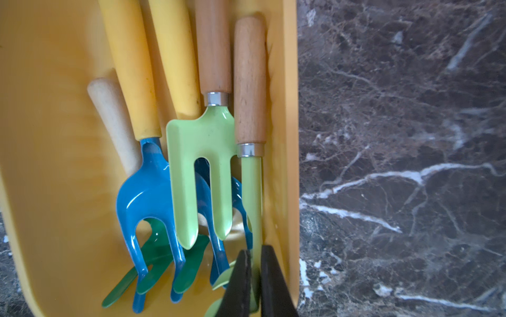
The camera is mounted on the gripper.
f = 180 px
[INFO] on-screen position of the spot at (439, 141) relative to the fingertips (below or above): Above.
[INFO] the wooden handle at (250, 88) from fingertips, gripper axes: 0.6cm left / 7.5cm up / 5.2cm forward.
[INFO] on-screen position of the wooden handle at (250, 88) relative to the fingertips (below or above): Above.
